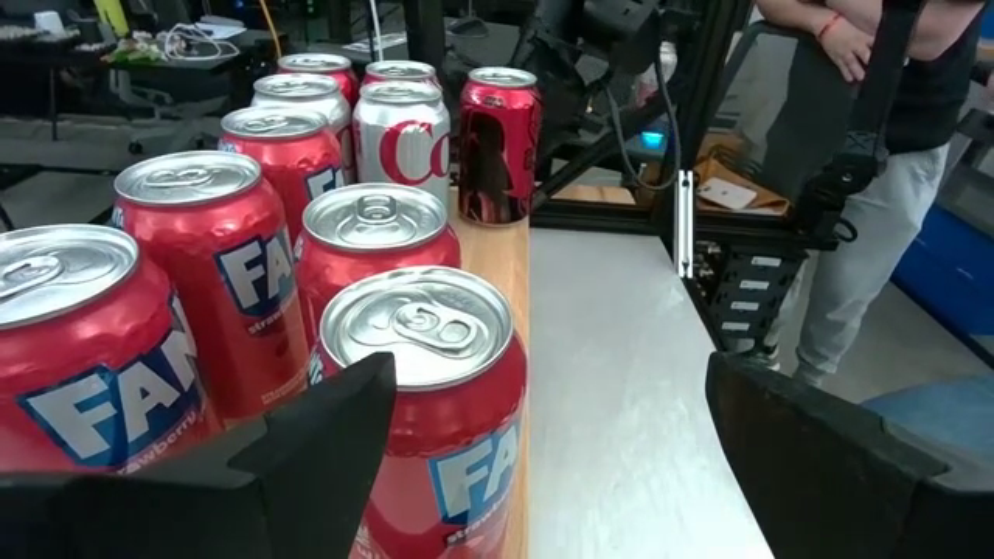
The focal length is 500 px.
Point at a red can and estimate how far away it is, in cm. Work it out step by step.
Position in the image: (502, 106)
Endpoints: (496, 224), (503, 69)
Size in the image = √((503 - 496)² + (224 - 69)²) = 155 px
Actual size ≈ 12.4 cm
Depth = focal length · actual size / size in the image = 500 · 12.4 / 155 = 40.0 cm
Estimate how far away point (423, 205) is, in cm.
20.1
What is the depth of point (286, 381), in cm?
25.9
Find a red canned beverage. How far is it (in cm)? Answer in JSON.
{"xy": [104, 409], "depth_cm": 14.9}
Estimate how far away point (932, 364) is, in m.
2.045
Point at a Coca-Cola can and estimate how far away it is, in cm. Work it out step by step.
Position in the image: (401, 114)
Endpoints: (354, 144), (448, 144)
Size in the image = 448 - 354 = 94 px
Actual size ≈ 6.2 cm
Depth = focal length · actual size / size in the image = 500 · 6.2 / 94 = 33.0 cm
